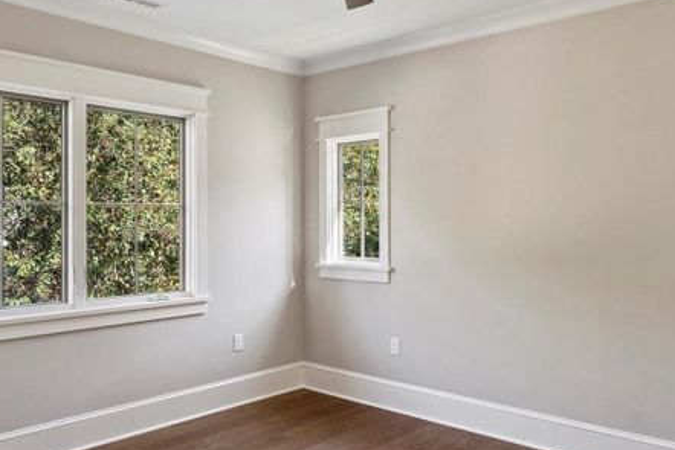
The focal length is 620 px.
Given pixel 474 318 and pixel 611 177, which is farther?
pixel 474 318

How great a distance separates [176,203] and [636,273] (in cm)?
300

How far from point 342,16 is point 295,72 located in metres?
1.17

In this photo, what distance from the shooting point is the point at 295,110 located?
198 inches

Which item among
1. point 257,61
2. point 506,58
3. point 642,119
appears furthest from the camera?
point 257,61

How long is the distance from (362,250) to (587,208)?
1839 millimetres

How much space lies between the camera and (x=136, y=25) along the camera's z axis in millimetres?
4046

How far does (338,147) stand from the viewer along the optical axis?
4.90m

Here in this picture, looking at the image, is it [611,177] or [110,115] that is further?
[110,115]

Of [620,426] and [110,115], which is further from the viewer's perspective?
[110,115]

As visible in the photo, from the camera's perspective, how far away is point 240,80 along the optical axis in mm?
4662

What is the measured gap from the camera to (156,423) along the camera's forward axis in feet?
13.7

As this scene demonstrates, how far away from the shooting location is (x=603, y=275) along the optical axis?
3332 millimetres

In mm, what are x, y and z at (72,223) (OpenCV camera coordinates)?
(-1546, -12, 3828)

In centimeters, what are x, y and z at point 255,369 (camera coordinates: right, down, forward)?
(-59, 109, 476)

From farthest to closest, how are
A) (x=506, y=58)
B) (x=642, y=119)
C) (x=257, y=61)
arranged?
(x=257, y=61) > (x=506, y=58) > (x=642, y=119)

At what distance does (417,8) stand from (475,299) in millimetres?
1864

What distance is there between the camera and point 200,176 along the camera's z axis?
14.4ft

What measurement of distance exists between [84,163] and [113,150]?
252mm

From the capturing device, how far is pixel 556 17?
138 inches

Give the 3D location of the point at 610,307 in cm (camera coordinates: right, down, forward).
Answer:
(152, 46, 330)

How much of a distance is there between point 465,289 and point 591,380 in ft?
3.20

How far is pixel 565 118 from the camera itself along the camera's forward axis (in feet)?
11.4
